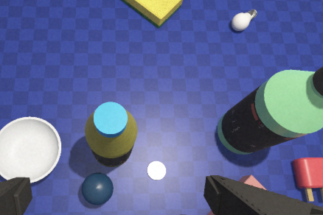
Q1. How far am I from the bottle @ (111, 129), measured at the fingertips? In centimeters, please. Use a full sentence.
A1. The gap between the jaw tips and the bottle @ (111, 129) is about 10.2 cm.

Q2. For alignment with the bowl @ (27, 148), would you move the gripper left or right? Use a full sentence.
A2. Relative to the end effector, the bowl @ (27, 148) falls on the left.

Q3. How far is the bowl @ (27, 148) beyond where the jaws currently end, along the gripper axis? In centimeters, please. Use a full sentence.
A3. The axial distance from the jaws to the bowl @ (27, 148) is 21.2 cm.

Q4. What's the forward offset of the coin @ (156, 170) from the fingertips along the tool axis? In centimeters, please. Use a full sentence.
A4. Moving straight along its axis, the tool tip reaches the level of the coin @ (156, 170) after 19.9 cm.

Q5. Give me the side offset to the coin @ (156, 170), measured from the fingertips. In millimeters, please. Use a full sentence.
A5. Measured sideways from the fingers, the position of the coin @ (156, 170) is 51 mm to the right.

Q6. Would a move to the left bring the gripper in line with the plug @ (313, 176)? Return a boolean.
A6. False

